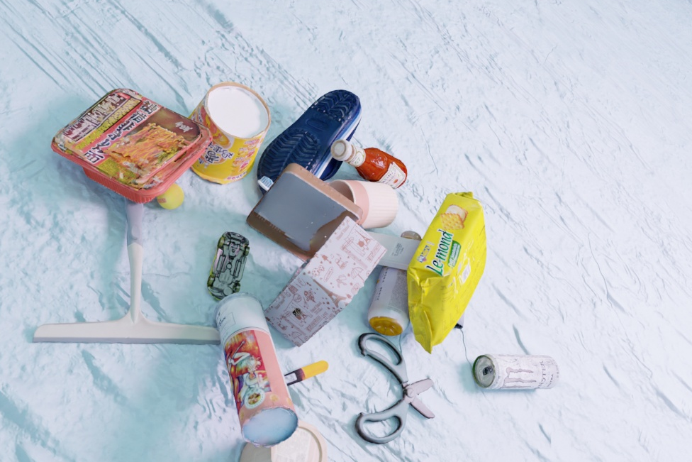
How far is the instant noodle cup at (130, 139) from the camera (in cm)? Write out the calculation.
Edges: (79, 115), (183, 173)
Real size: about 17.3 cm
Apparent size = sqrt((183 - 79)^2 + (173 - 115)^2) = 119 px
Focal length: about 650 px
Distance from the camera = focal length * real size / apparent size = 650 * 17.3 / 119 = 94.5 cm
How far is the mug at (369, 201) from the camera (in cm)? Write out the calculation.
Edges: (335, 190), (395, 190)
Real size: about 10.2 cm
Apparent size = 395 - 335 = 60 px
Distance from the camera = focal length * real size / apparent size = 650 * 10.2 / 60 = 110.5 cm
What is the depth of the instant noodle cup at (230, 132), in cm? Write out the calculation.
Edges: (230, 82), (230, 183)
Real size: about 16.1 cm
Apparent size = 183 - 82 = 101 px
Distance from the camera = focal length * real size / apparent size = 650 * 16.1 / 101 = 103.6 cm
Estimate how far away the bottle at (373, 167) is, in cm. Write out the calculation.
Edges: (332, 144), (405, 181)
Real size: about 14.1 cm
Apparent size = sqrt((405 - 332)^2 + (181 - 144)^2) = 82 px
Distance from the camera = focal length * real size / apparent size = 650 * 14.1 / 82 = 111.8 cm
